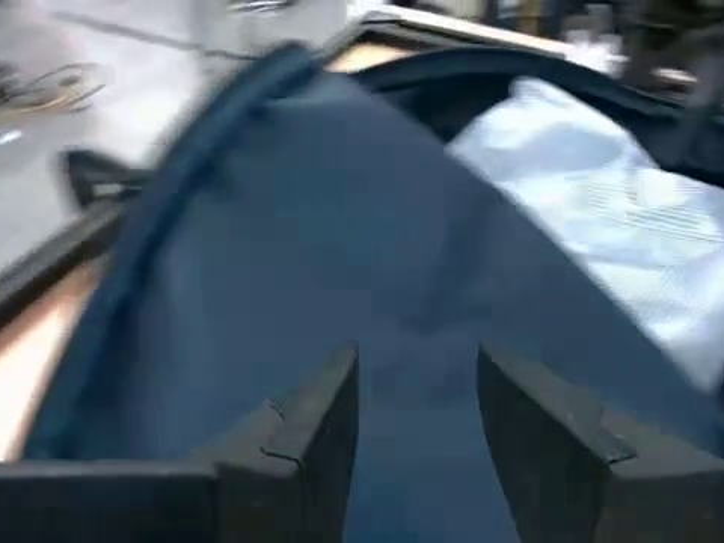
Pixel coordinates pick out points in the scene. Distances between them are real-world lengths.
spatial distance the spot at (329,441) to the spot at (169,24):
388.3 cm.
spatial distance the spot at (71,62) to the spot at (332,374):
340.9 cm.
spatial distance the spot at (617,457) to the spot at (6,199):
237.9 cm.
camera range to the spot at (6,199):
193.9 cm.
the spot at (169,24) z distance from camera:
332.1 cm.
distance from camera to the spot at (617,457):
5.7 cm.
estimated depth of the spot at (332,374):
8.5 cm.
